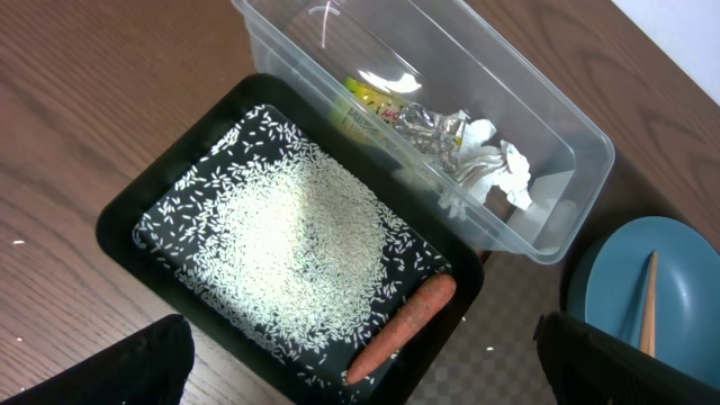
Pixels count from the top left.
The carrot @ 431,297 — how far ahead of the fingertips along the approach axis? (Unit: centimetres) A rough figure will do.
18
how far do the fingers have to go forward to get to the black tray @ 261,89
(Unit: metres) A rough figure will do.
0.26
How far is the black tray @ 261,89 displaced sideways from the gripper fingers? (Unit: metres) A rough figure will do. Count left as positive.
0.09
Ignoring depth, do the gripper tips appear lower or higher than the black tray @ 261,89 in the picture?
lower
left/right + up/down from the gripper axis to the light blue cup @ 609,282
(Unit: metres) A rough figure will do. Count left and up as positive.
(-0.27, -0.18)
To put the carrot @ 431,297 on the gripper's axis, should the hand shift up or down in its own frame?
down
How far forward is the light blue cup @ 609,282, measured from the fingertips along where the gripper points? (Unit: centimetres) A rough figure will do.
25
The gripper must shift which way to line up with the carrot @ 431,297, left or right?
right
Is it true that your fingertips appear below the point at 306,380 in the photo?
no
